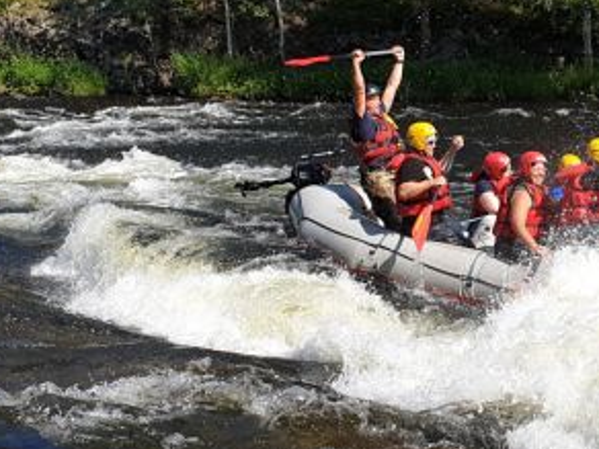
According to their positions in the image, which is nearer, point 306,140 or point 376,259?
point 376,259

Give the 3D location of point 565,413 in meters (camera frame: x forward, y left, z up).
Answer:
(8.09, -1.77, -1.26)

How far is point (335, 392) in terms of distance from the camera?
29.8 ft

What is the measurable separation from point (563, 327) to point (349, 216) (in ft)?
10.1

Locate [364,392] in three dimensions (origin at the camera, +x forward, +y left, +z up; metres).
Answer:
(9.06, -0.48, -1.23)

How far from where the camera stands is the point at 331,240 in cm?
1243

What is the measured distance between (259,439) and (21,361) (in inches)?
114

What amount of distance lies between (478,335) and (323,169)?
3.67 m

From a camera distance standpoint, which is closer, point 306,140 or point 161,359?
point 161,359

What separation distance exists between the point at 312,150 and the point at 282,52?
12315 millimetres

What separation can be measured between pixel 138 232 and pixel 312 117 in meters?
14.3

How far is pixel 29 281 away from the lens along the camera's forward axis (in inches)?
526

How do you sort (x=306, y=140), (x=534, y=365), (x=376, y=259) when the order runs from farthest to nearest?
(x=306, y=140)
(x=376, y=259)
(x=534, y=365)

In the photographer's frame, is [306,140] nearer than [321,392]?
No

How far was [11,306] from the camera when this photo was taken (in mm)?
12201

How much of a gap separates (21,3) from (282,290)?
97.4 ft

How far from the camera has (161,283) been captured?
41.2ft

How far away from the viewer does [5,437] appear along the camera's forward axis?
831 centimetres

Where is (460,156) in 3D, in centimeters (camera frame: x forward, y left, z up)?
(2153, -285, 119)

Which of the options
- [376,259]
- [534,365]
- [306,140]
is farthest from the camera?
[306,140]

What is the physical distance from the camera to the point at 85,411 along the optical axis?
877 centimetres

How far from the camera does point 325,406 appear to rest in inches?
343

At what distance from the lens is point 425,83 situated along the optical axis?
31113mm
